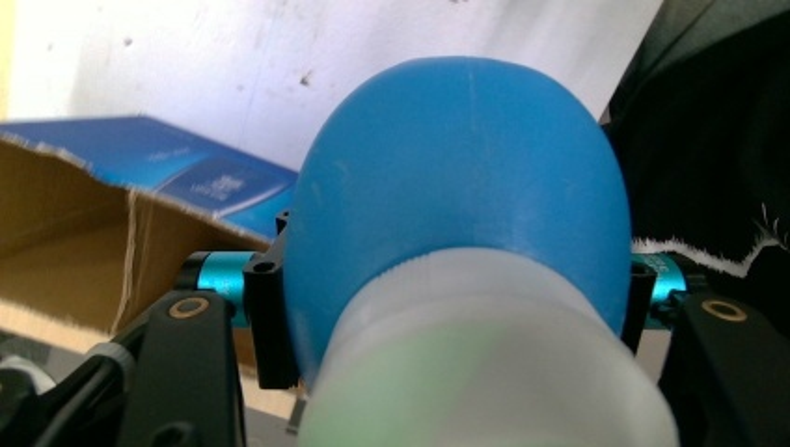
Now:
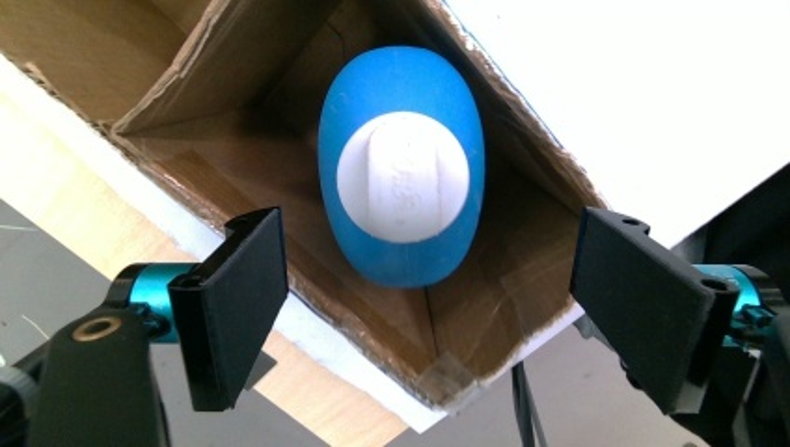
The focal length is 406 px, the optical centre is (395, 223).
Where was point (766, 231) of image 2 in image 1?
[655, 156]
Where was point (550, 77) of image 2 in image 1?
hidden
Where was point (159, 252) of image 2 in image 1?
hidden
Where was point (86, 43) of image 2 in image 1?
[92, 280]
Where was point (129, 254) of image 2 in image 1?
hidden
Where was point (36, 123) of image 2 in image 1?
hidden
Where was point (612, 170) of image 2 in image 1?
hidden
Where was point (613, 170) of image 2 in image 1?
hidden
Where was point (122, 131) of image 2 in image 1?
[115, 330]
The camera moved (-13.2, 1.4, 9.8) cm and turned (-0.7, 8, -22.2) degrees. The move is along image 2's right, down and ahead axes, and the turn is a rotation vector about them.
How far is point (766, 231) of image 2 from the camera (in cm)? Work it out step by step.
In image 1: (655, 156)
Lens distortion: small
Without the rotation = (655, 156) rotated by (0.7, -8, 22.2) degrees = (589, 242)
Parallax in x = 589 − 766 = -177 px
Pixels from centre = 589 − 395 = 194 px
Depth = (focal length × move right − pixels from centre × move ahead) ÷ parallax = (406 × (-13.2) − 194 × 9.8) ÷ (-177) = (-5359.2 − 1901.2) ÷ (-177) = -7260.4 ÷ (-177) = 41.0 cm
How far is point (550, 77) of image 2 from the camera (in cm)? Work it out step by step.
In image 1: hidden, so can't triangulate
Estimated depth ≈ 27.5 cm
